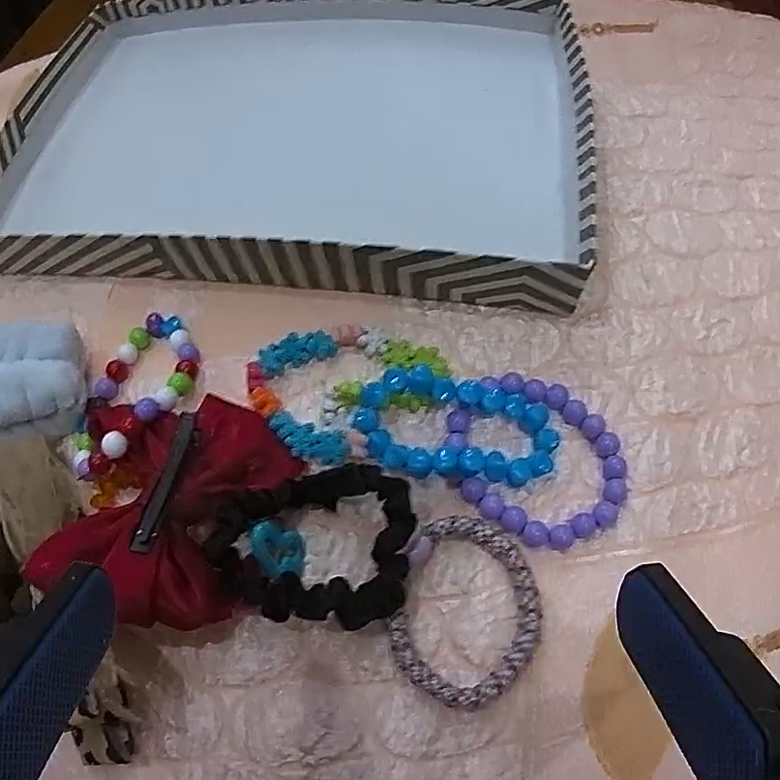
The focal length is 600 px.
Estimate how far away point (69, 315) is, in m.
0.26
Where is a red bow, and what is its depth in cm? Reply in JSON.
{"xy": [166, 584], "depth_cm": 17.4}
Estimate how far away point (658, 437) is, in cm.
20.7
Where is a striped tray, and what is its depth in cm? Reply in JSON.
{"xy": [548, 286], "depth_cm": 21.8}
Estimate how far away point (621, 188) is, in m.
0.27
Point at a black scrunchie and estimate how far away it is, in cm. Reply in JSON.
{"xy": [285, 597], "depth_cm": 18.0}
